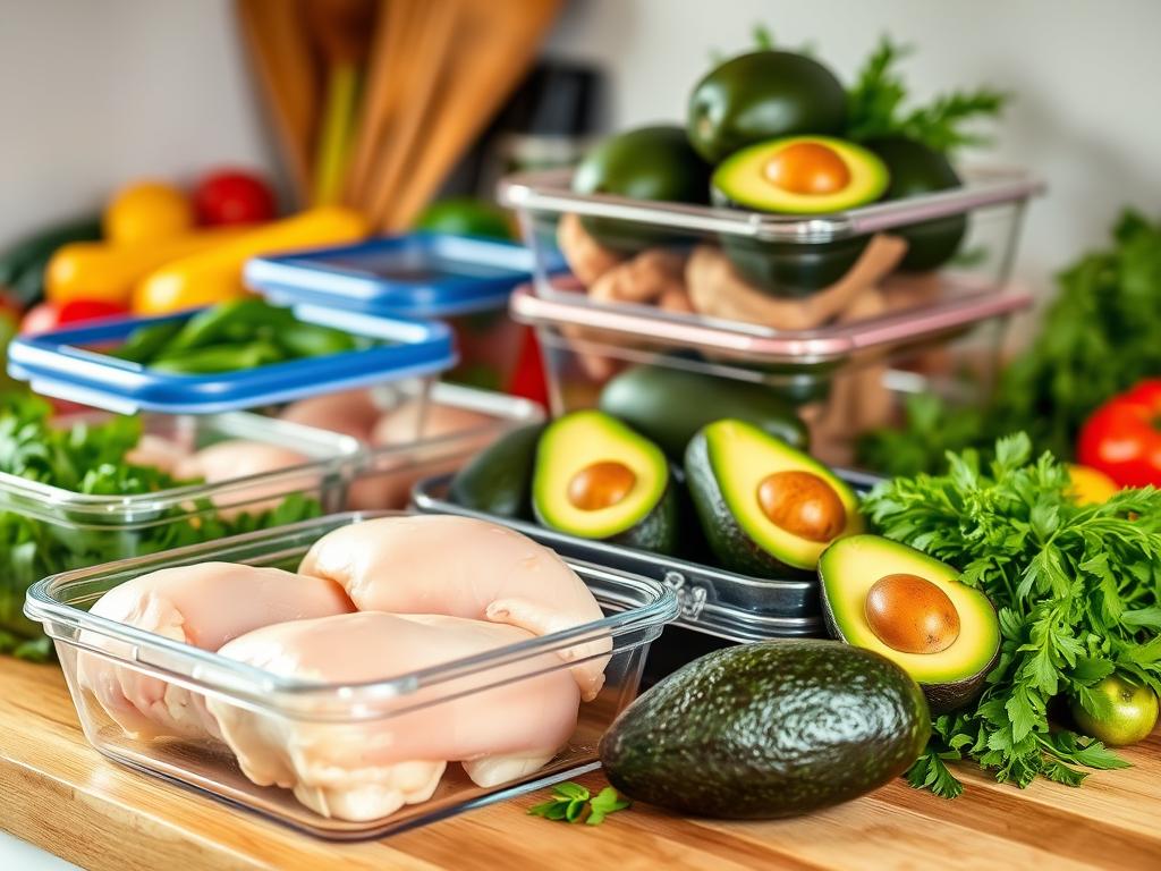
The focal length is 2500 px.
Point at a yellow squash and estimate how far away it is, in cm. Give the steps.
Position in the image: (235, 254)
Endpoints: (133, 305), (357, 212)
Size in the image = sqrt((357 - 133)^2 + (305 - 212)^2) = 243 px
Physical size: about 12.6 cm
Distance from the camera = focal length * physical size / size in the image = 2500 * 12.6 / 243 = 129.6 cm
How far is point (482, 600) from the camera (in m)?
0.844
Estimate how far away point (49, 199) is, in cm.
144.4
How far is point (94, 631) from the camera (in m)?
0.826
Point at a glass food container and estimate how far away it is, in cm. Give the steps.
Position in the image: (333, 699)
Endpoints: (64, 671), (635, 690)
Size in the image = sqrt((635 - 64)^2 + (690 - 671)^2) = 571 px
Physical size: about 19.0 cm
Distance from the camera = focal length * physical size / size in the image = 2500 * 19.0 / 571 = 83.2 cm
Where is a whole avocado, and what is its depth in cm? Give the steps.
Position in the image: (769, 730)
Endpoints: (601, 757), (926, 708)
Size in the image = sqrt((926 - 601)^2 + (757 - 708)^2) = 329 px
Physical size: about 10.5 cm
Distance from the camera = focal length * physical size / size in the image = 2500 * 10.5 / 329 = 79.8 cm
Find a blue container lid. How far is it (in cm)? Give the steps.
Position in the image: (225, 389)
Endpoints: (11, 375), (454, 354)
Size in the image = sqrt((454 - 11)^2 + (375 - 354)^2) = 443 px
Physical size: about 18.4 cm
Distance from the camera = focal length * physical size / size in the image = 2500 * 18.4 / 443 = 103.8 cm
